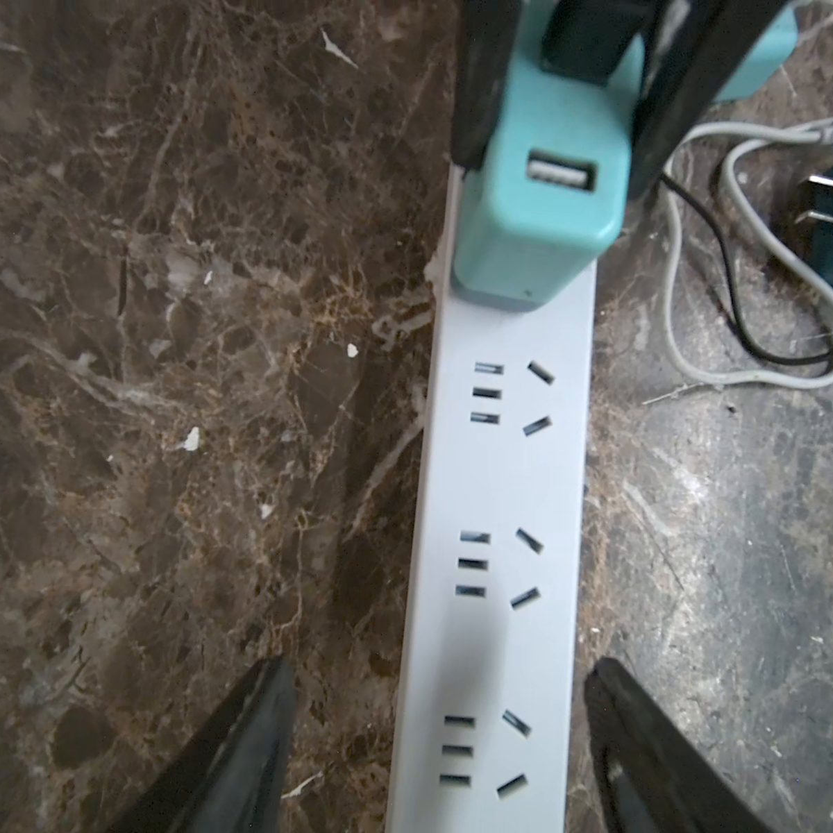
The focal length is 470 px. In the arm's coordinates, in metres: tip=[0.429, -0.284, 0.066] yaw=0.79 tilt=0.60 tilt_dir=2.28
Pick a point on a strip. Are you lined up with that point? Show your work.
Strip: pixel (498, 468)
Where the gripper would land if lowered vertically: (432, 642)
Error right in the picture: about 0.018 m
Error up in the picture: about 0.040 m
Picture right, in the arm's axes = (cos(yaw), sin(yaw)) = (cos(0.79), sin(0.79)) = (0.704, 0.710)
Picture up, in the arm's axes = (-sin(yaw), cos(yaw)) = (-0.710, 0.704)
Move = error right * picture right + error up * picture up = 0.018 * (0.704, 0.710) + 0.040 * (-0.710, 0.704) = (-0.016, 0.041) m
Goal = tip + move = (0.429, -0.284) + (-0.016, 0.041) = (0.413, -0.243) m
Length of the move = sqrt((-0.016)^2 + 0.041^2) = 0.044 m
Lined up (within 0.02 m)? 0.044 >= 0.02, so no
